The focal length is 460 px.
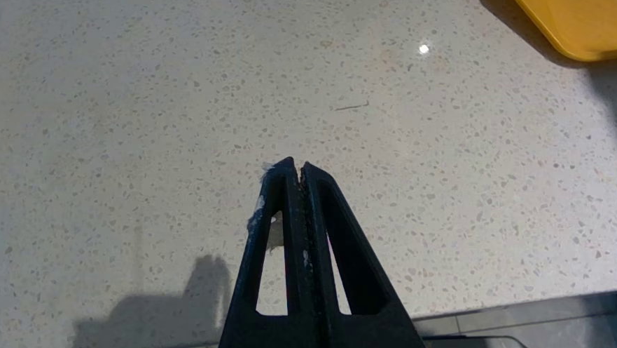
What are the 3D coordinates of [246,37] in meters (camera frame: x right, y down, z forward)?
(-0.050, -0.107, 0.359)

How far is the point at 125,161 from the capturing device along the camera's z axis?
11.97 inches

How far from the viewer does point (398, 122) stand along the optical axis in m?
0.340

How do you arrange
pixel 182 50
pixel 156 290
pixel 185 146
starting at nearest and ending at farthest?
1. pixel 156 290
2. pixel 185 146
3. pixel 182 50

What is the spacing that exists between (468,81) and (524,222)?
0.113m

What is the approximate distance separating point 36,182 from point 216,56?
6.31 inches

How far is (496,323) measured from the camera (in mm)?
1092

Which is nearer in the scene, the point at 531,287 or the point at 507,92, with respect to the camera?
the point at 531,287

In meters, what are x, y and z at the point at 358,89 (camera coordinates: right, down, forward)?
(0.036, -0.063, 0.349)

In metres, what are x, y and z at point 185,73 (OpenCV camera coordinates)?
(-0.093, -0.076, 0.339)

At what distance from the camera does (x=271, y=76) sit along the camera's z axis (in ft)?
1.135

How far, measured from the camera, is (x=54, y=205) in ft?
0.938

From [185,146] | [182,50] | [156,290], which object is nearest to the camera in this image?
[156,290]

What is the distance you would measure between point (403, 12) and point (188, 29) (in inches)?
6.84

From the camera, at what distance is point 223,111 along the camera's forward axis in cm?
32.9

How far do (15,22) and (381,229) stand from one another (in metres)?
0.324

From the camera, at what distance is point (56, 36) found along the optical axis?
341 millimetres

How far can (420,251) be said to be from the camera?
30.1 centimetres

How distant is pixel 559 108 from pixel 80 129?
0.350 metres

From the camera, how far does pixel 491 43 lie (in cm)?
38.0

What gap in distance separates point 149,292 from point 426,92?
9.59 inches

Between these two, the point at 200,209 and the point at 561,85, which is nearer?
the point at 200,209

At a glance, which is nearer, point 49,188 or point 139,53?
point 49,188
